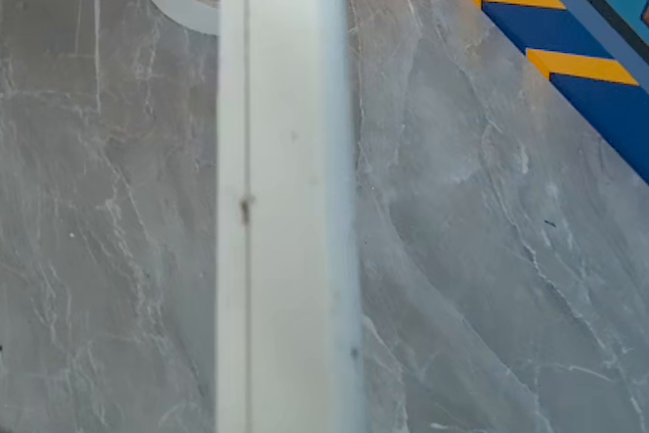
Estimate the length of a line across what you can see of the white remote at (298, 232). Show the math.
Physical size ~ 1.4 cm
Edges: (217, 232), (355, 232)
Apparent size = 355 - 217 = 138 px
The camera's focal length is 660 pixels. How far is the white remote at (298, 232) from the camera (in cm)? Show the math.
Distance from the camera = focal length * physical size / apparent size = 660 * 1.4 / 138 = 6.7 cm
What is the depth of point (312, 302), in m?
0.07
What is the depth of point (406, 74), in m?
0.48
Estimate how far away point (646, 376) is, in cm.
46.4
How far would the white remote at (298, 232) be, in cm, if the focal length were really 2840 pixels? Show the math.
Distance from the camera = focal length * physical size / apparent size = 2840 * 1.4 / 138 = 28.8 cm
